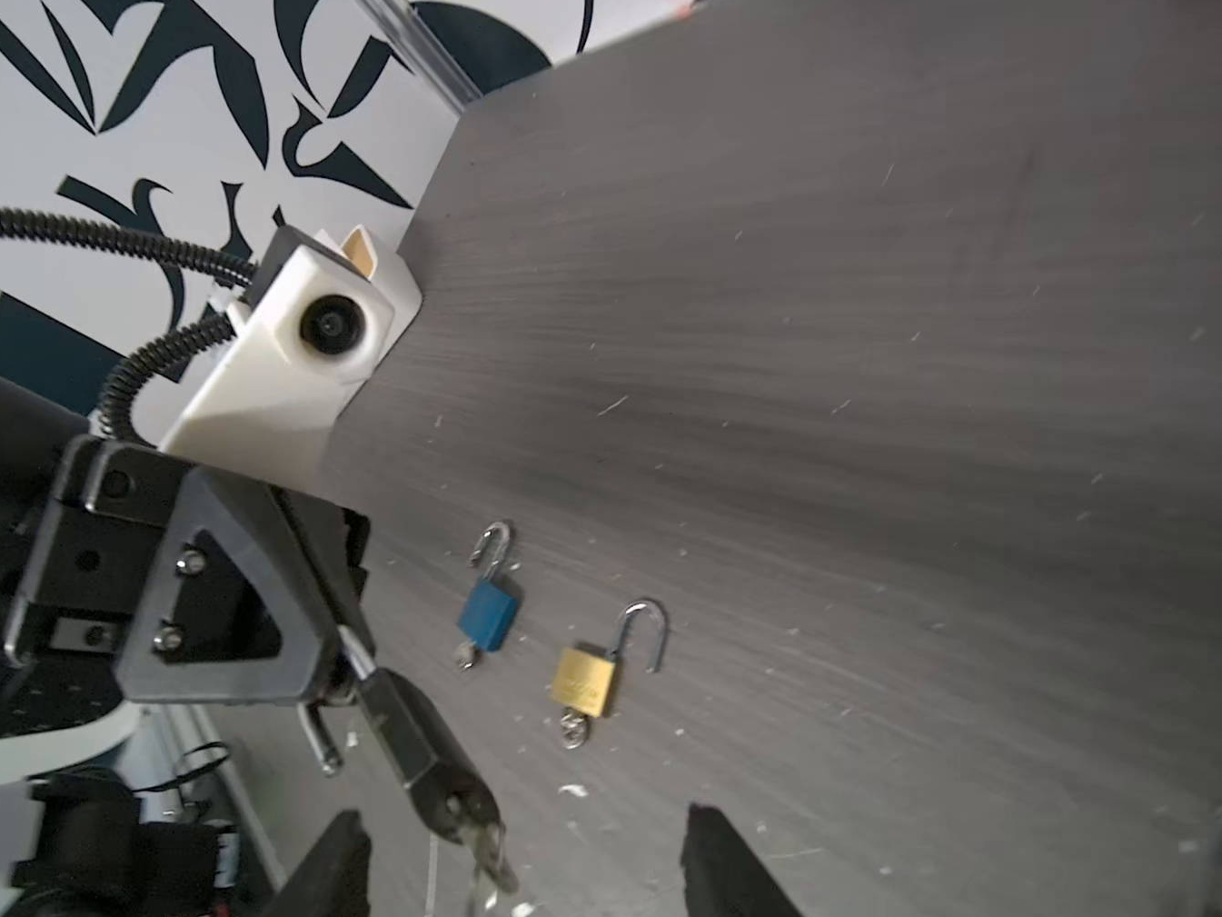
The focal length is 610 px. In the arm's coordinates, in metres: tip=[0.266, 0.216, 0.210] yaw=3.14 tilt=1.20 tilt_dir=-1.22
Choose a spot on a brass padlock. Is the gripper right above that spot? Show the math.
Brass padlock: pixel (582, 682)
Going straight down, the gripper lands at: (886, 892)
Gap right in the picture ≈ -0.117 m
Gap up in the picture ≈ 0.092 m
Picture right, in the arm's axes = (cos(yaw), sin(yaw)) = (cos(3.14), sin(3.14)) = (-1.000, 0.002)
Picture up, in the arm's axes = (-sin(yaw), cos(yaw)) = (-0.002, -1.000)
Move = gap right * picture right + gap up * picture up = -0.117 * (-1.000, 0.002) + 0.092 * (-0.002, -1.000) = (0.117, -0.092) m
Target = tip + move = (0.266, 0.216) + (0.117, -0.092) = (0.383, 0.124) m
Length of the move = sqrt(0.117^2 + (-0.092)^2) = 0.149 m
Lined up (within 0.02 m)? 0.149 >= 0.02, so no
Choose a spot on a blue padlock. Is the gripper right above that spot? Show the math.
Blue padlock: pixel (486, 618)
Going straight down, the gripper lands at: (886, 892)
Gap right in the picture ≈ -0.183 m
Gap up in the picture ≈ 0.143 m
Picture right, in the arm's axes = (cos(yaw), sin(yaw)) = (cos(3.14), sin(3.14)) = (-1.000, 0.002)
Picture up, in the arm's axes = (-sin(yaw), cos(yaw)) = (-0.002, -1.000)
Move = gap right * picture right + gap up * picture up = -0.183 * (-1.000, 0.002) + 0.143 * (-0.002, -1.000) = (0.183, -0.143) m
Target = tip + move = (0.266, 0.216) + (0.183, -0.143) = (0.449, 0.073) m
Length of the move = sqrt(0.183^2 + (-0.143)^2) = 0.232 m
Lined up (within 0.02 m)? 0.232 >= 0.02, so no
